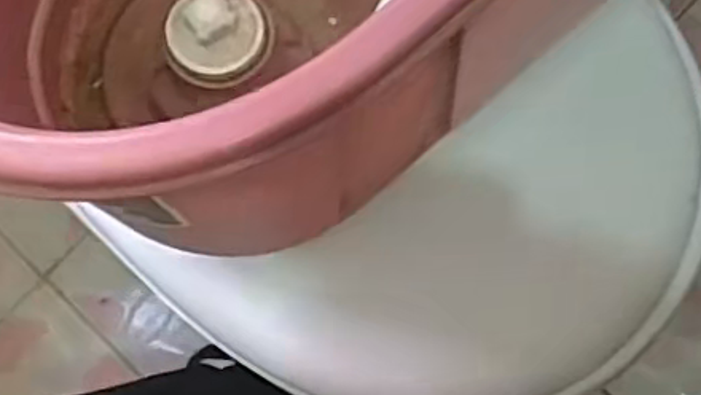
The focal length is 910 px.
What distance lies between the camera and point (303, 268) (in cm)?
56.9

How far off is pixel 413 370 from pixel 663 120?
0.680 ft

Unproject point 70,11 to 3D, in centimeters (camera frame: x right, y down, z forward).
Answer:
(-14.8, -9.8, 49.7)

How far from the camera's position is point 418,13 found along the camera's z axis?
0.251 metres

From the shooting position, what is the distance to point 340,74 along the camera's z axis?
25.0 centimetres

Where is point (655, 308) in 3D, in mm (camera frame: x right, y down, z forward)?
(167, 61, 488)

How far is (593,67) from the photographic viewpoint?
0.524 meters

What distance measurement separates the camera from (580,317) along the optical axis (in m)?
0.501

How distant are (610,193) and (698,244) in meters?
0.055

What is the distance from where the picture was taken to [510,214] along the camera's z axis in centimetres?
53.3

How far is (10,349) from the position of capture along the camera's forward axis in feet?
3.099

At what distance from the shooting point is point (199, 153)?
0.832 feet

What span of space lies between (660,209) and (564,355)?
0.320ft

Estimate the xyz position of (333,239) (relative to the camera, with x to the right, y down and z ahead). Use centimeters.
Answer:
(-1.0, 2.7, 57.1)

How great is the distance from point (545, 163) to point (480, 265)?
0.234ft

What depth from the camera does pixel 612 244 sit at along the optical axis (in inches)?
19.77

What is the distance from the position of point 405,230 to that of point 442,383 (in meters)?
0.096
